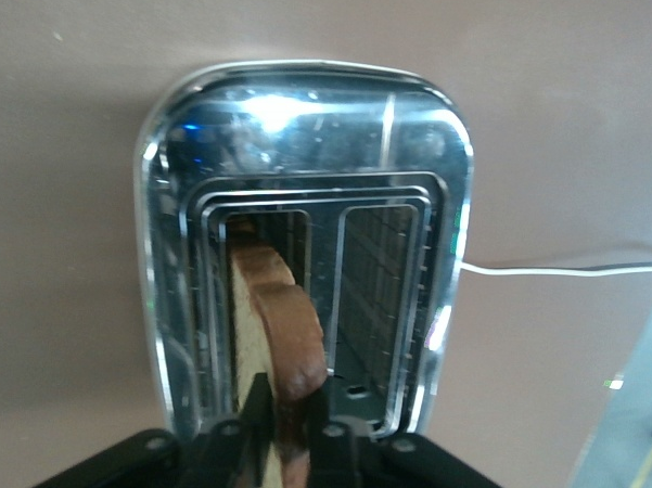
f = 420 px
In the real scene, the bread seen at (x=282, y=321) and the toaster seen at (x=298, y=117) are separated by 3.1 in, point to point.
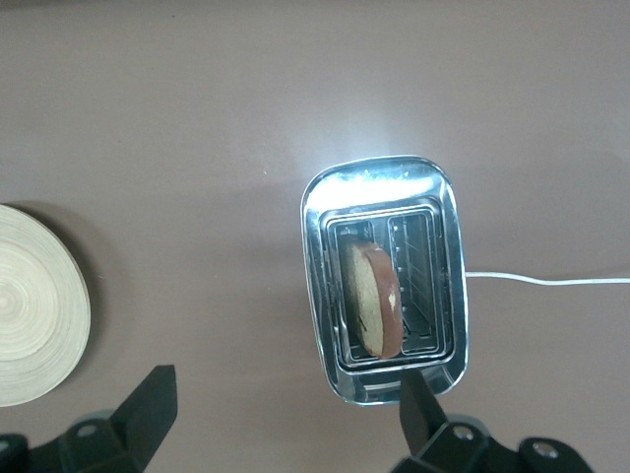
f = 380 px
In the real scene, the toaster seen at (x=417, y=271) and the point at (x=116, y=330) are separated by 18.1 in, point to point.
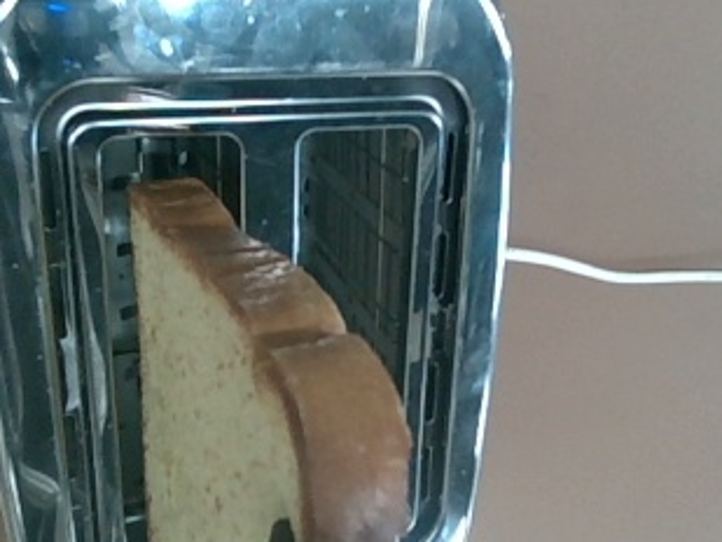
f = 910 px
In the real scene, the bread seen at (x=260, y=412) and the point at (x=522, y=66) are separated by 13.9 in, point to point.
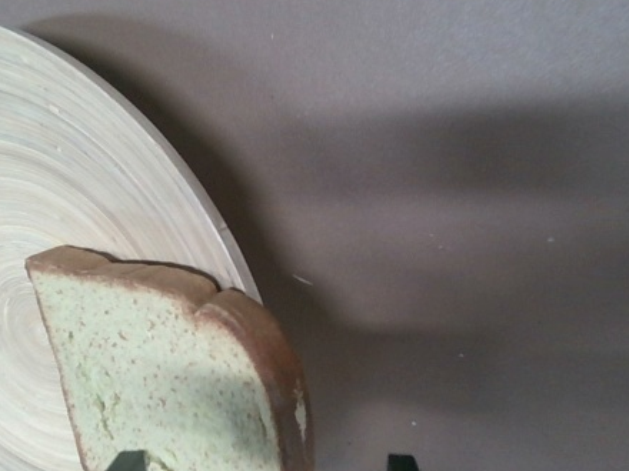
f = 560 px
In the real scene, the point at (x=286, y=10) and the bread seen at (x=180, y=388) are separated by 5.8 in, point to point.
